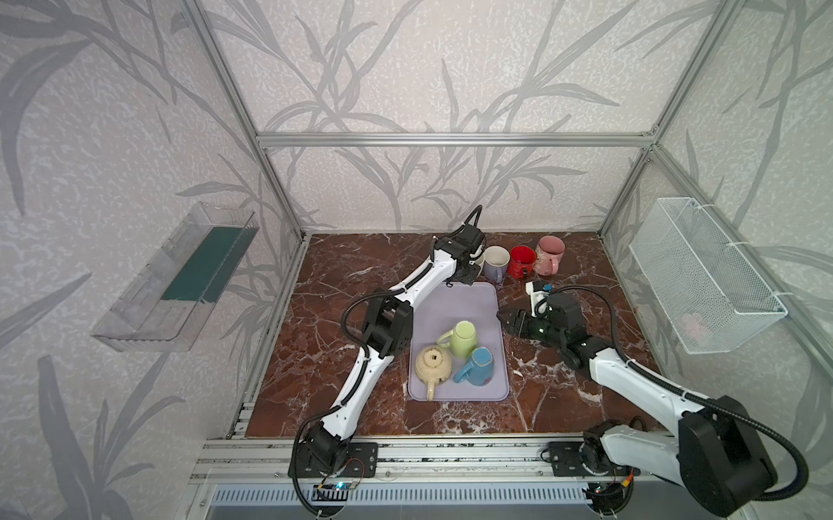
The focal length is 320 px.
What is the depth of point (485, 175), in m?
1.10
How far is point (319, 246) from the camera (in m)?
1.21
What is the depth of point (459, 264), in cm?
77.4
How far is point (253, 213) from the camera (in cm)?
77.4
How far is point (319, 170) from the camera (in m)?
1.07
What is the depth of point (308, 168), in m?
1.06
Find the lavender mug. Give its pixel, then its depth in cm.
(495, 263), 110.3 cm
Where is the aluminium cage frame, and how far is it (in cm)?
(266, 142), 96.1 cm
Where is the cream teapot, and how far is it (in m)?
(433, 365), 0.812 m
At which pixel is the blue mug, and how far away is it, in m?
(480, 370), 0.802 m
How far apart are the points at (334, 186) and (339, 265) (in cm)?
28.1
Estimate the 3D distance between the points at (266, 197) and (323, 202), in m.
0.18
